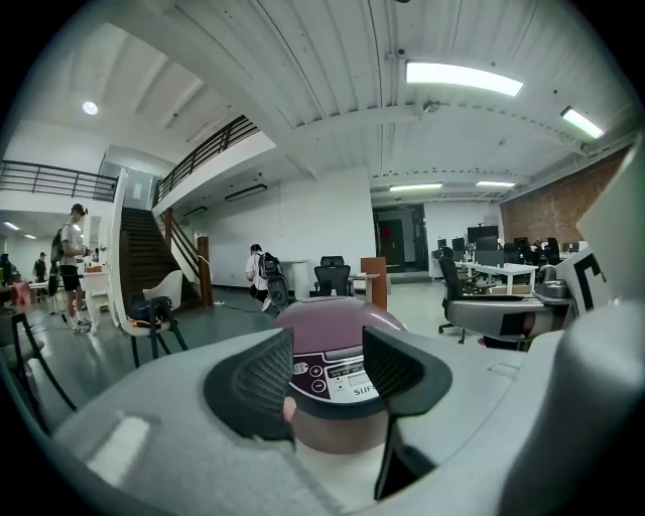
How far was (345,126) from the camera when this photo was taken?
1557mm

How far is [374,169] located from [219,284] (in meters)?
5.028

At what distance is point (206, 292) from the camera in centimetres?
234.9

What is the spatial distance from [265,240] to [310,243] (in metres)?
1.113

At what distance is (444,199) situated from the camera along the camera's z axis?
3.833 metres

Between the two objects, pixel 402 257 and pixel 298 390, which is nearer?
pixel 298 390

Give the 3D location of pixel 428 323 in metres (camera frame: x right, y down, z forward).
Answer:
(1.546, 1.043, 1.888)

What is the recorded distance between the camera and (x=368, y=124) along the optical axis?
151.0 centimetres

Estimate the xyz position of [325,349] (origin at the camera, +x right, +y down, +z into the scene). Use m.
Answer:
(0.000, 0.138, 0.197)

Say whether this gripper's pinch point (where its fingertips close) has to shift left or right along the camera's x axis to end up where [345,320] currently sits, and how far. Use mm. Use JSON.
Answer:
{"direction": "right", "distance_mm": 29}

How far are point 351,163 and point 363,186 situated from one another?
0.551 metres

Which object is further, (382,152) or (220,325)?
(382,152)

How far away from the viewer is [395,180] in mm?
3197

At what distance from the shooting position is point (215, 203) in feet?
11.974

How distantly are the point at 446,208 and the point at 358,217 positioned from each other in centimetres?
359.1

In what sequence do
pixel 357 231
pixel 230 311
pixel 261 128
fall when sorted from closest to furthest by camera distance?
pixel 261 128 < pixel 230 311 < pixel 357 231

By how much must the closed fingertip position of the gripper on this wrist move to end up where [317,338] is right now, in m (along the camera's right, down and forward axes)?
(-0.019, 0.081, 0.111)

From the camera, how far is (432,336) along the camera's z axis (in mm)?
1550

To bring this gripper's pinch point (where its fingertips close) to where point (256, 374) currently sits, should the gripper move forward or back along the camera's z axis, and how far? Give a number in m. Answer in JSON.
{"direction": "back", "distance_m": 0.051}

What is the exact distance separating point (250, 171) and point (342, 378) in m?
3.427

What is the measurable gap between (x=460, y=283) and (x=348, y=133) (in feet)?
8.151

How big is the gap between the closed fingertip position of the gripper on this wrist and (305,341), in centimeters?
14.0

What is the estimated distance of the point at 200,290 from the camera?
2503mm

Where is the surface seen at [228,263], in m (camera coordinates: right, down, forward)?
(-2.608, 0.279, 3.685)

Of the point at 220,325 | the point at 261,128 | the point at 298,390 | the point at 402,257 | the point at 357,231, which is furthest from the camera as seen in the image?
the point at 402,257

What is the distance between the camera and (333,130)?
163.7cm

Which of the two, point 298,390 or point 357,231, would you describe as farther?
point 357,231
